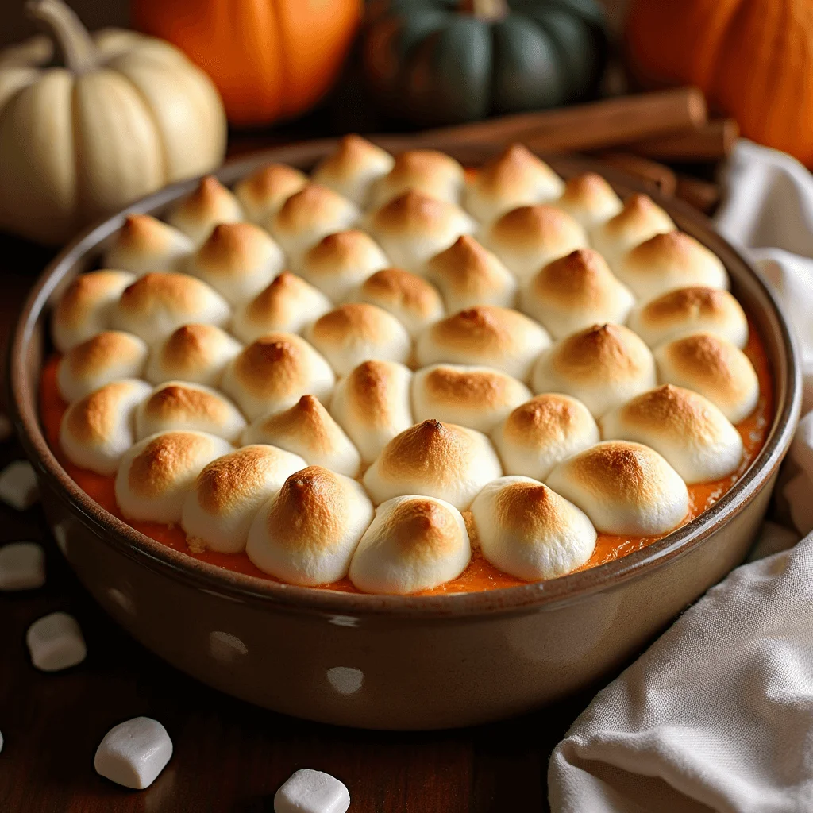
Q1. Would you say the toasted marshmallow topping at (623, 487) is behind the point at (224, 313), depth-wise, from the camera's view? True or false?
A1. false

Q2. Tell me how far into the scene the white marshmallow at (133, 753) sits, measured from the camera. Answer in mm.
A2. about 415 millimeters

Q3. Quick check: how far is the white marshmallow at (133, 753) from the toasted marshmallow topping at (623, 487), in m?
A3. about 0.151 meters

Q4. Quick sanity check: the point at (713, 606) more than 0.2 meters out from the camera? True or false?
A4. true

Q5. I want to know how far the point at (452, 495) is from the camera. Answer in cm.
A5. about 42.4 centimeters

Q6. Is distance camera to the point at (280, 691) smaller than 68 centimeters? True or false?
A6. true

